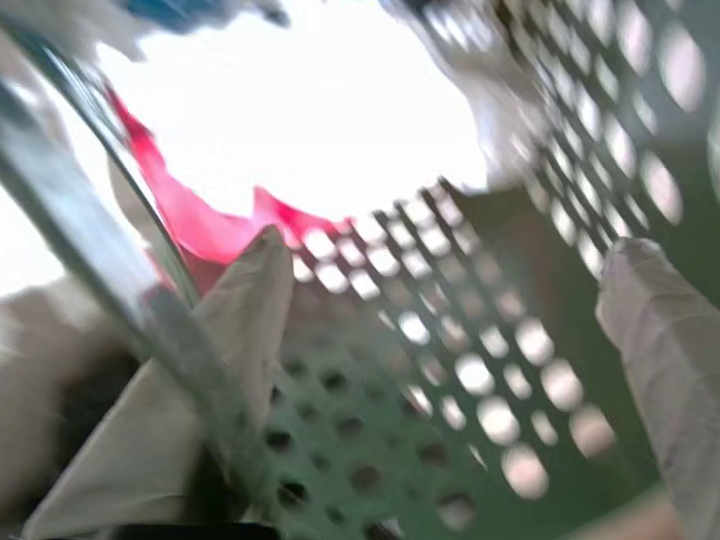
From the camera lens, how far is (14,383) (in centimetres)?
44.4

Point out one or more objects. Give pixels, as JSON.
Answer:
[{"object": "green laundry basket", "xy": [450, 384]}]

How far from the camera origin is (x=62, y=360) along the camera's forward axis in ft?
1.491

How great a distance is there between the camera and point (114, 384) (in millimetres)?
456

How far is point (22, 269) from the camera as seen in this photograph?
0.423 metres
